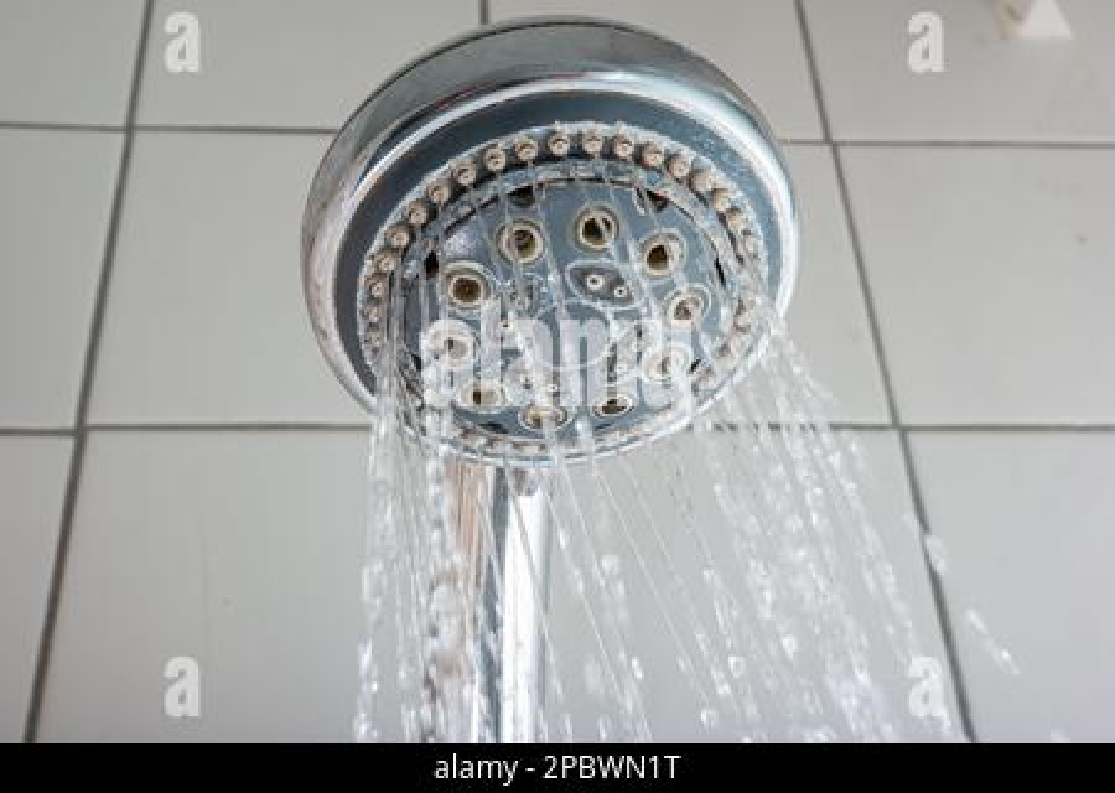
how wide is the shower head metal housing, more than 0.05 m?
yes
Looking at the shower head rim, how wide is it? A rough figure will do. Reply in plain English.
roughly 0.09 m
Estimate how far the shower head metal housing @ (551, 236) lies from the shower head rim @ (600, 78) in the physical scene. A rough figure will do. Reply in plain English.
Straight line: 0.03 m.
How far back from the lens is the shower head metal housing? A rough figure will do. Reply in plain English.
Its depth is about 0.40 m.
